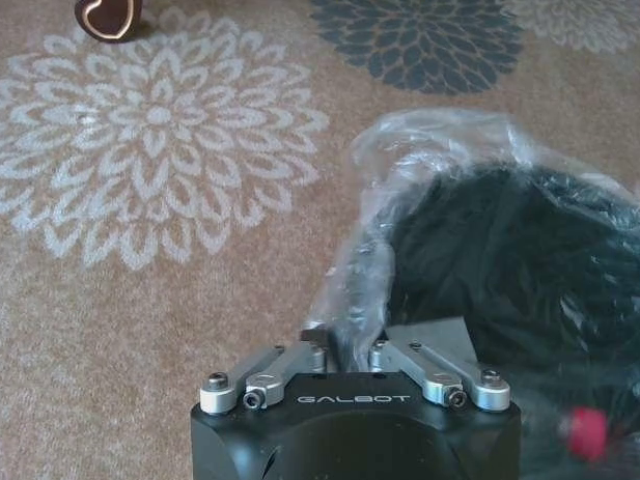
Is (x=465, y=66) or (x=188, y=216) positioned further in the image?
(x=465, y=66)

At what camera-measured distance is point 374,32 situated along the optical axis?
68.1 centimetres

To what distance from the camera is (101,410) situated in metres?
0.380

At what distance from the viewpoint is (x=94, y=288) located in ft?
1.413

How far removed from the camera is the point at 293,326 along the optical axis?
442 millimetres

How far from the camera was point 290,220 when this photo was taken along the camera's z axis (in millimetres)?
499

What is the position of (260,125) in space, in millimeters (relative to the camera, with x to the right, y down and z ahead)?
(-81, -156, 560)

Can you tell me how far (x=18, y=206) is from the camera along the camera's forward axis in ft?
1.516

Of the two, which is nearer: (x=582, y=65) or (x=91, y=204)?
(x=91, y=204)

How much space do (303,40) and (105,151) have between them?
0.347 metres

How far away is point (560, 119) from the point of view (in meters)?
0.639

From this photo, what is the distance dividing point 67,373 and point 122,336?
0.189ft

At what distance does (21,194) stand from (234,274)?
267 mm

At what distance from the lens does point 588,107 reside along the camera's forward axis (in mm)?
660

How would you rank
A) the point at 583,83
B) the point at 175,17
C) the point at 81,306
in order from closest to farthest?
the point at 81,306 → the point at 175,17 → the point at 583,83

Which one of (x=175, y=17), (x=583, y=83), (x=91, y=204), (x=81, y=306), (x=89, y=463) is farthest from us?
(x=583, y=83)

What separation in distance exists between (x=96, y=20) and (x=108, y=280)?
381 mm

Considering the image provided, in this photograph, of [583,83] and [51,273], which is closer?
[51,273]

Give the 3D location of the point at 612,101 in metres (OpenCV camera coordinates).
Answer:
(0.485, -0.231, 0.675)

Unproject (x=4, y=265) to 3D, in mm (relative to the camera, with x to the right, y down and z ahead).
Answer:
(-335, 28, 430)

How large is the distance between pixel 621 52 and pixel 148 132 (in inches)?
32.34

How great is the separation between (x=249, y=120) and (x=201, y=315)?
27.8cm

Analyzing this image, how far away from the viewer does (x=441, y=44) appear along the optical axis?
27.08 inches
